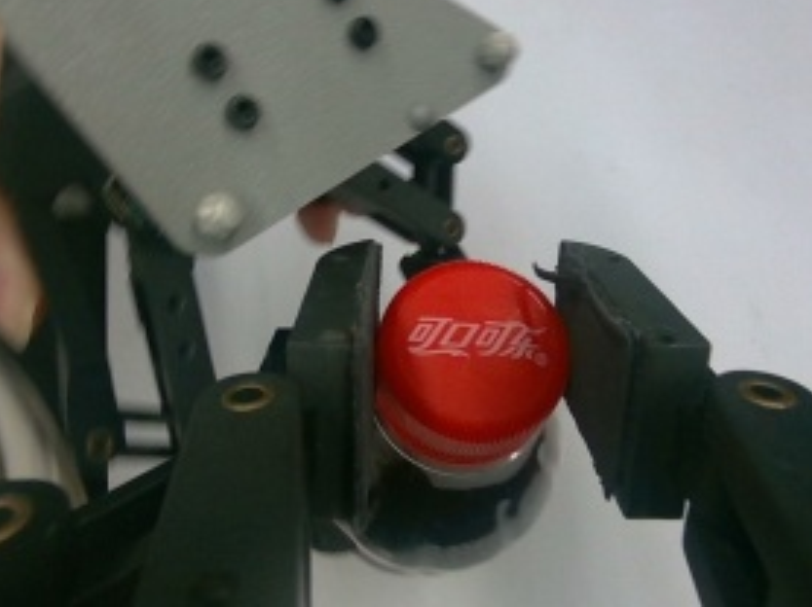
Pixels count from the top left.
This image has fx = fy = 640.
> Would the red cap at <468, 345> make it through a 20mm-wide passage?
No.
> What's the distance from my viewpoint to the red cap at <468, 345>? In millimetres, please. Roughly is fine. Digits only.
96
